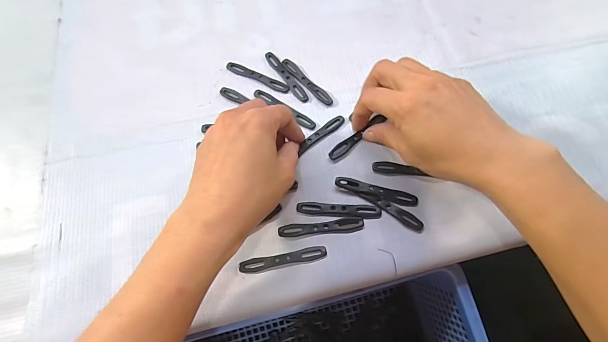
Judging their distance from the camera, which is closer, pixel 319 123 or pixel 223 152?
pixel 223 152

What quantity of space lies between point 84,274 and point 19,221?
82mm

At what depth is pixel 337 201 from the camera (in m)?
0.28

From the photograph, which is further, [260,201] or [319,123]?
[319,123]

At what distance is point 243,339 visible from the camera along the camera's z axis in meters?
0.38

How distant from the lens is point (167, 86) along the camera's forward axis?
0.33 metres

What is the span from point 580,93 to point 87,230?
458 mm

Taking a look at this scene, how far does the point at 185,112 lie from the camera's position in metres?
0.33

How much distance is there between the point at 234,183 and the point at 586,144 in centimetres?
30.2

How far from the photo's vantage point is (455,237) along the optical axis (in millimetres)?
271

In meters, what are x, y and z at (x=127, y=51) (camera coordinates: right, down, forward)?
(-0.184, -0.125, 0.350)

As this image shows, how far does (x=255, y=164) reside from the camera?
21.5 cm

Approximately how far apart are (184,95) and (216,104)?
35 mm

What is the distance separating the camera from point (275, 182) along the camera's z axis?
227 millimetres

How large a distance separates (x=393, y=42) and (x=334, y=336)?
325 mm

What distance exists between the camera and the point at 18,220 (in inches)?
11.39

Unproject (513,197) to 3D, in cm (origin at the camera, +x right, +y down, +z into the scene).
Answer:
(13.1, 1.6, 21.0)

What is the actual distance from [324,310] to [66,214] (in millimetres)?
276

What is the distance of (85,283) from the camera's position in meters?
0.27

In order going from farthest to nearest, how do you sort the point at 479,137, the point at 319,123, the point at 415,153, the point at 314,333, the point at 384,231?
the point at 314,333 → the point at 319,123 → the point at 384,231 → the point at 415,153 → the point at 479,137

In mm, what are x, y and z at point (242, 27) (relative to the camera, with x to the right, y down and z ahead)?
(-65, -152, 354)

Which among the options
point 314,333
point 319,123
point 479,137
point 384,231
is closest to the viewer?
point 479,137
